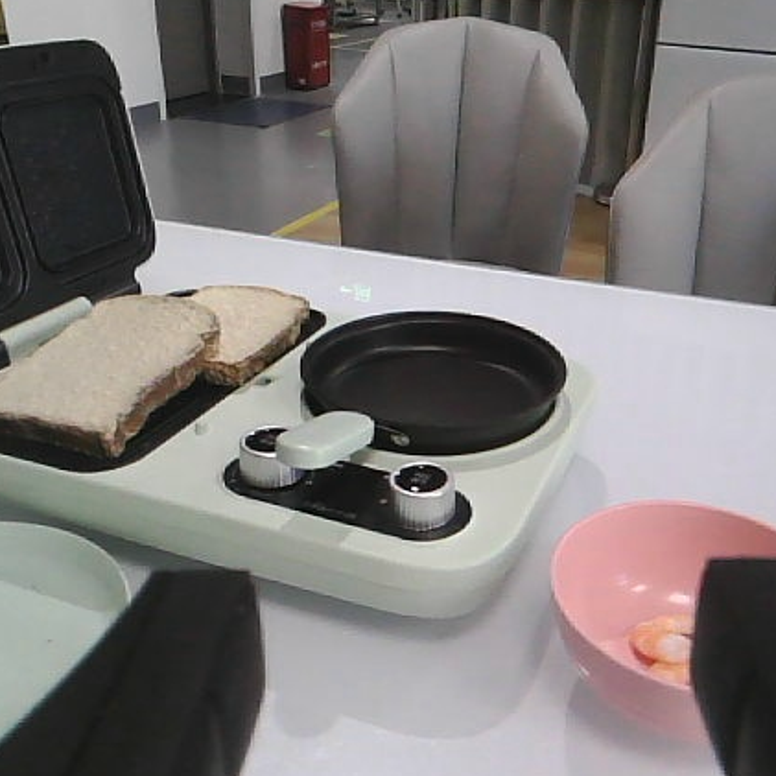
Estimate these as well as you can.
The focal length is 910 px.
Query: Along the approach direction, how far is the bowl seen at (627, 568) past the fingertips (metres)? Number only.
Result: 0.290
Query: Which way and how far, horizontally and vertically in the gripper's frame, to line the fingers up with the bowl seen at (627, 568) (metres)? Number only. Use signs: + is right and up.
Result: (0.079, -0.172)
